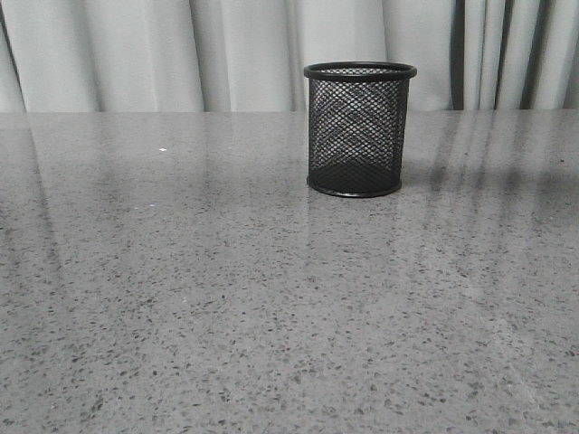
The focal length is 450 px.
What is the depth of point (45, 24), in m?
0.62
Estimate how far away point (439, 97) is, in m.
0.71
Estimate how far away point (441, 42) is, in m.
0.67
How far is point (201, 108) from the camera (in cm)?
67.9
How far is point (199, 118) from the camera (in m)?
0.68
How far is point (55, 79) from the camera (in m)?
0.65
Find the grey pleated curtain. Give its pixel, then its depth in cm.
(57, 56), 64.1 cm
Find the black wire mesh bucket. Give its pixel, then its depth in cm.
(357, 113), 33.2 cm
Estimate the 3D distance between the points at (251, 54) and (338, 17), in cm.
13.4
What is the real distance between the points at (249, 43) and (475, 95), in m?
0.35
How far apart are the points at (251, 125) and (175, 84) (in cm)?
12.6
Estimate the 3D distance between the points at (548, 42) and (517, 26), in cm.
5.5
